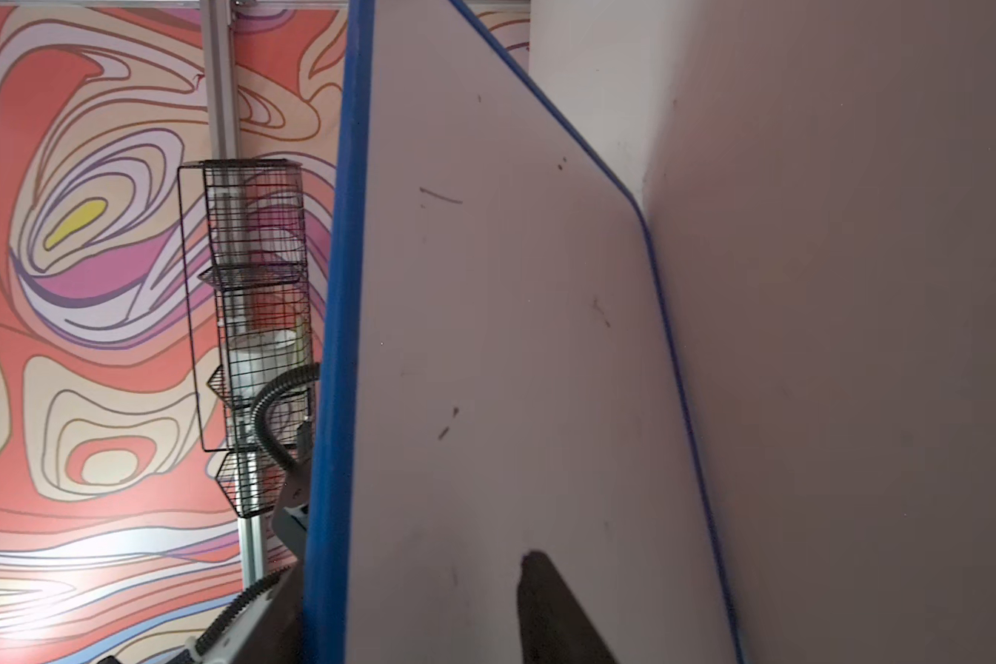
Operator: What forward distance along the tool axis separates the fingertips from the blue-rimmed board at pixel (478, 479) (cm)?
Robot: Approximately 1.9 cm.
Operator: To point the jaws dead-on at the blue-rimmed board, how much should they move horizontally and vertically in the gripper's own frame (cm)?
Robot: You'd go 1.0 cm to the right and 0.6 cm up.
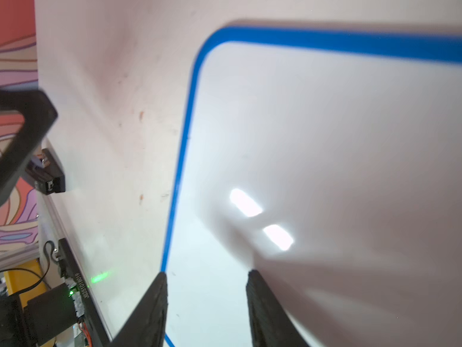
Operator: What forward distance along the tool axis separates the fingertips from the blue-rimmed board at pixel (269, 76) (cm)?
Robot: Approximately 2.6 cm.
Operator: To point the jaws dead-on at the blue-rimmed board, how much should they move horizontally and vertically in the gripper's own frame (cm)?
Robot: You'd go 2.4 cm to the right and 8.3 cm up.
